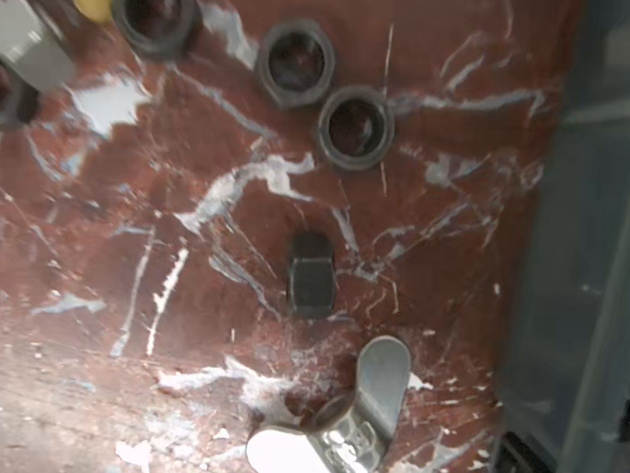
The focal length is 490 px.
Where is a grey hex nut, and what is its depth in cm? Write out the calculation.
Position in the image: (19, 31)
Opposite edges: (1, 57), (47, 15)
Size in the image = √((47 - 1)² + (57 - 15)²) = 62 px
Real size ≈ 1.4 cm
Distance = focal length × real size / size in the image = 490 × 1.4 / 62 = 11.1 cm
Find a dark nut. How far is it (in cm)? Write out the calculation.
Position in the image: (296, 57)
Opposite edges: (255, 71), (335, 55)
Size in the image = √((335 - 255)² + (71 - 55)²) = 82 px
Real size ≈ 2.1 cm
Distance = focal length × real size / size in the image = 490 × 2.1 / 82 = 12.5 cm
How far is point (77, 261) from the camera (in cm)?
14.4
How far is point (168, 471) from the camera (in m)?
0.15
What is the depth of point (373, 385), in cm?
13.9
